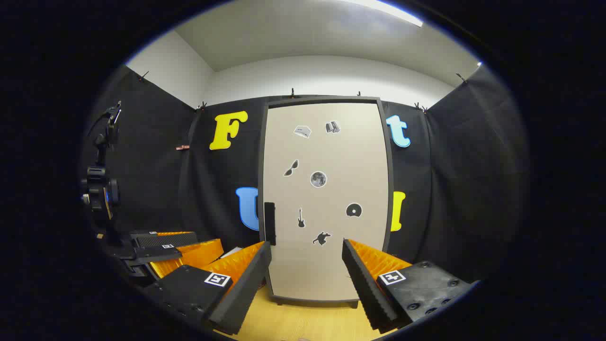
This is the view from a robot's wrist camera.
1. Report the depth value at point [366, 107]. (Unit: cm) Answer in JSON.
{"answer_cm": 40.8}
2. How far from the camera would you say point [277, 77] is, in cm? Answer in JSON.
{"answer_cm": 125.0}
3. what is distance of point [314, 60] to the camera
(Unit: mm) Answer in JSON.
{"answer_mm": 1297}
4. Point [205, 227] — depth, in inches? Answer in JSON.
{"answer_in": 32.6}
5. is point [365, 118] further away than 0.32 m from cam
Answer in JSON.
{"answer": true}
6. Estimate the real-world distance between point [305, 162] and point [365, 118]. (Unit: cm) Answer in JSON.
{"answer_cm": 24.1}
